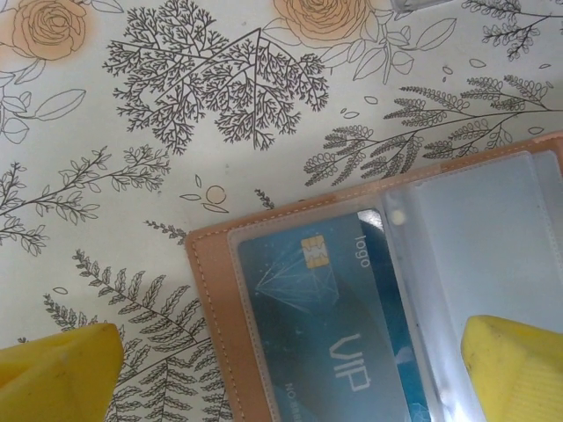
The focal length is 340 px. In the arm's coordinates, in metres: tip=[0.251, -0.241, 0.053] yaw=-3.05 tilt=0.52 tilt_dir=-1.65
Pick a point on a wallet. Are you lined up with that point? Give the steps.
Wallet: at (340, 294)
Where the gripper would land: (281, 309)
Offset right in the image ≈ 0.022 m
Offset up in the image ≈ 0.005 m
Image right, in the arm's axes = (cos(yaw), sin(yaw)) = (cos(-3.05), sin(-3.05)) = (-0.996, -0.091)
Image up, in the arm's axes = (-sin(yaw), cos(yaw)) = (0.091, -0.996)
Move = offset right × image right + offset up × image up = 0.022 × (-0.996, -0.091) + 0.005 × (0.091, -0.996) = (-0.021, -0.007) m
Target = tip + move = (0.251, -0.241) + (-0.021, -0.007) = (0.230, -0.248) m
Length of the move = √((-0.021)² + (-0.007)²) = 0.022 m
Lined up (within 0.02 m)? 0.022 ≥ 0.02, so no
